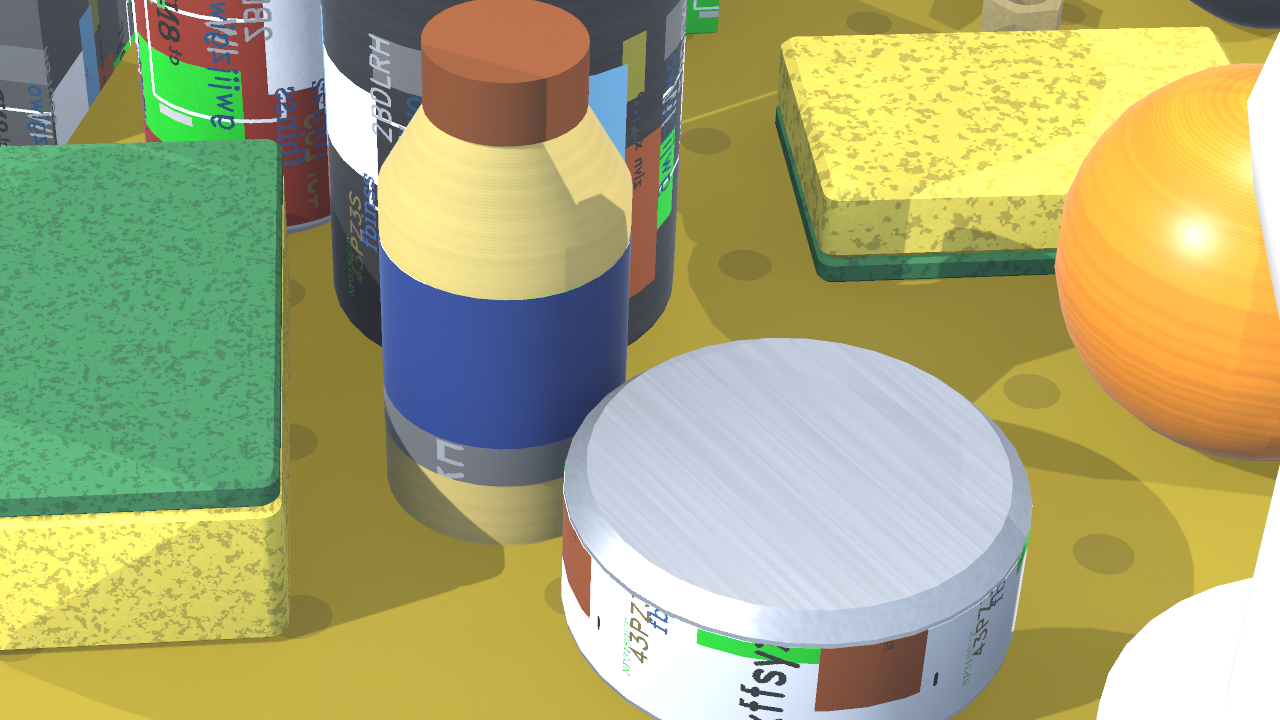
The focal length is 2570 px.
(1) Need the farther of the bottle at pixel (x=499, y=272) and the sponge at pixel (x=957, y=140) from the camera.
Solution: The sponge.
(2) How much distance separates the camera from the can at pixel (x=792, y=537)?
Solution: 44.8 centimetres.
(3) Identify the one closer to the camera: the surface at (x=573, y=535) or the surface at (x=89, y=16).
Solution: The surface at (x=573, y=535).
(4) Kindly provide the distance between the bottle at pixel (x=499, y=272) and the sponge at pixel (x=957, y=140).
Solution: 15.4 centimetres.
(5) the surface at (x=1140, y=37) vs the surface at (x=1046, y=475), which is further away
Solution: The surface at (x=1140, y=37).
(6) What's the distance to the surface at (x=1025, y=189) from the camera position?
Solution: 56.0 centimetres.
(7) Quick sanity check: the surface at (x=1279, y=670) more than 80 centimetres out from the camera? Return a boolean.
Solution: False
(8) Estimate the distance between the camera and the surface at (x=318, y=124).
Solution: 56.0 centimetres.
